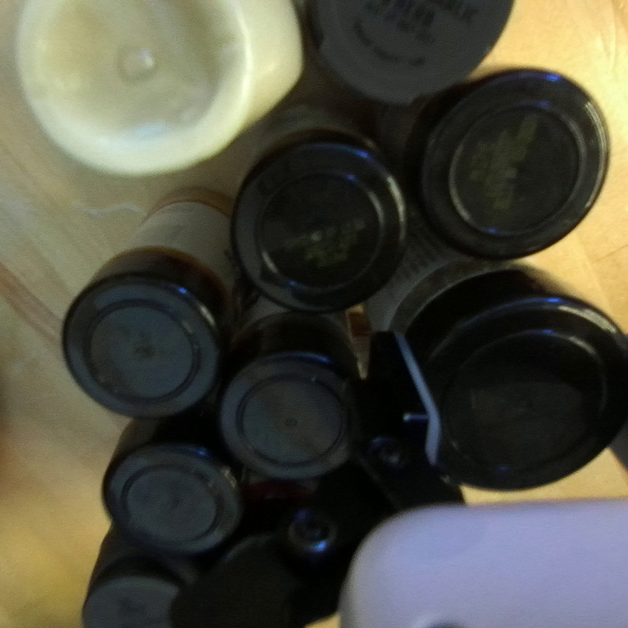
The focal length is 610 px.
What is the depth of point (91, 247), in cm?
26.4
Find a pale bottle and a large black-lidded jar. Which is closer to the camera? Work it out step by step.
Pale bottle: pixel (159, 75), depth: about 11.0 cm
Large black-lidded jar: pixel (524, 389), depth: about 14.8 cm
Depths: 11.0 < 14.8
Closer to the camera: pale bottle
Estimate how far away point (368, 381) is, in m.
0.14
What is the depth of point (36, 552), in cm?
33.9
